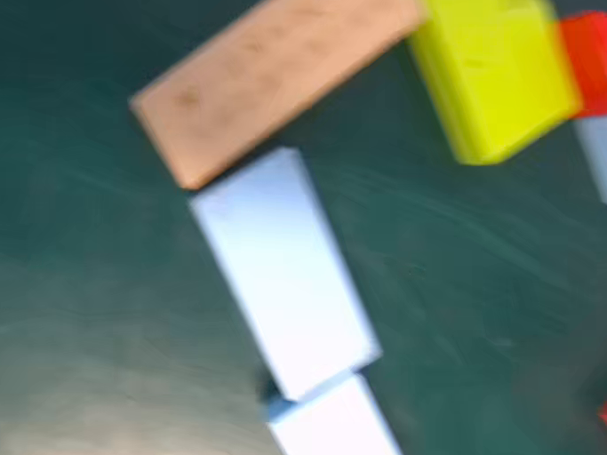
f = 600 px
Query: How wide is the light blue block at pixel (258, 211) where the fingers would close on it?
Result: 3.1 centimetres
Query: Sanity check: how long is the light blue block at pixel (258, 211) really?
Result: 6.1 centimetres
